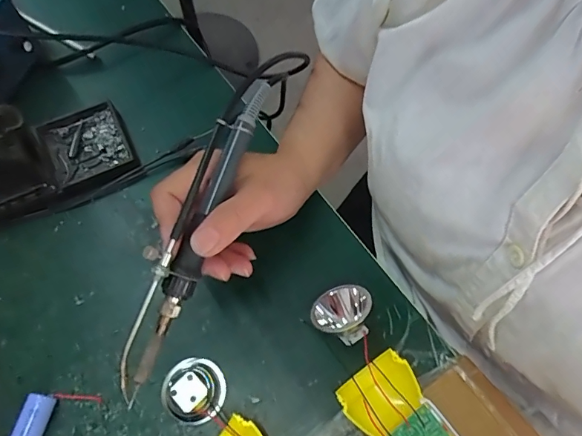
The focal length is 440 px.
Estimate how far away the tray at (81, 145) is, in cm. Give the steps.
Edges: (51, 160), (126, 131)
Actual size across the view ~ 7.1 cm
Apparent size = sqrt((126 - 51)**2 + (160 - 131)**2) = 80 px
Depth = focal length * actual size / apparent size = 440 * 7.1 / 80 = 39.0 cm
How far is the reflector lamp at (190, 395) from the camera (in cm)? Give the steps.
Edges: (193, 357), (193, 425)
Actual size across the view ~ 4.6 cm
Apparent size = 425 - 357 = 68 px
Depth = focal length * actual size / apparent size = 440 * 4.6 / 68 = 29.8 cm
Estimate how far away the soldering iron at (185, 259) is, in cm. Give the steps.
Edges: (249, 90), (131, 405)
Actual size across the view ~ 20.3 cm
Apparent size = sqrt((249 - 131)**2 + (405 - 90)**2) = 336 px
Depth = focal length * actual size / apparent size = 440 * 20.3 / 336 = 26.6 cm
